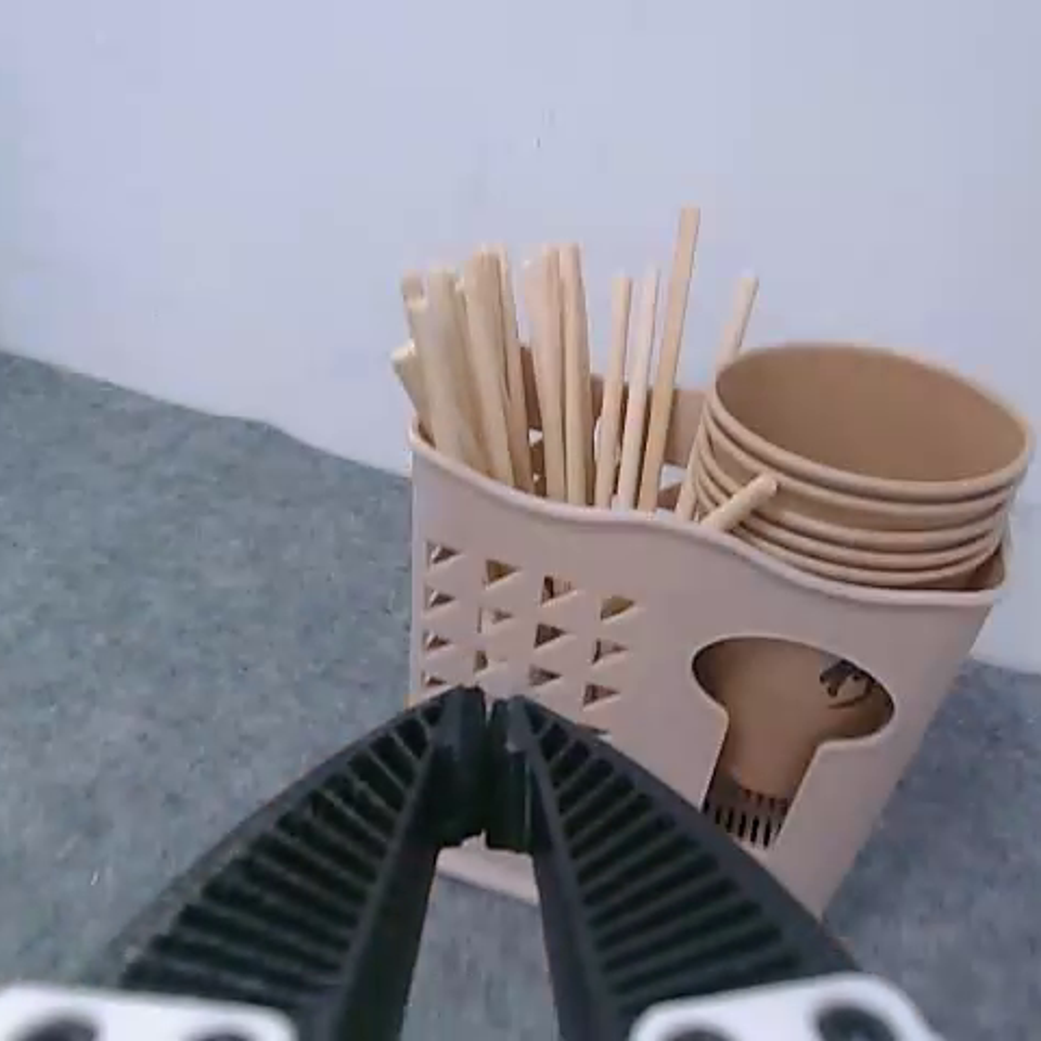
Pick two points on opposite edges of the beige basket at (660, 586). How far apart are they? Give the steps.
Physical size ≈ 13.0 cm
Opposite edges: (412, 631), (919, 737)
Size in the image = √((919 − 412)² + (737 − 631)²) = 518 px
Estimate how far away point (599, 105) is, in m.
0.379
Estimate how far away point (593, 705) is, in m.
0.251
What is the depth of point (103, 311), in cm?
52.4
